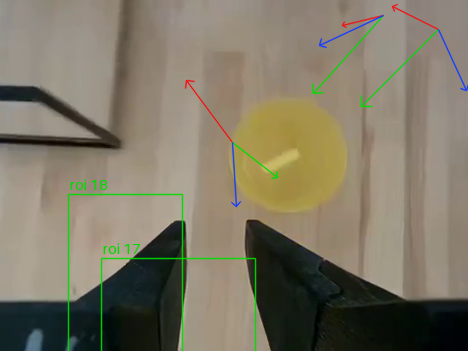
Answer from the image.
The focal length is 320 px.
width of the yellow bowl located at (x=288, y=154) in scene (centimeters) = 12.2
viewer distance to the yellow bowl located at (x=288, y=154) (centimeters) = 36.2
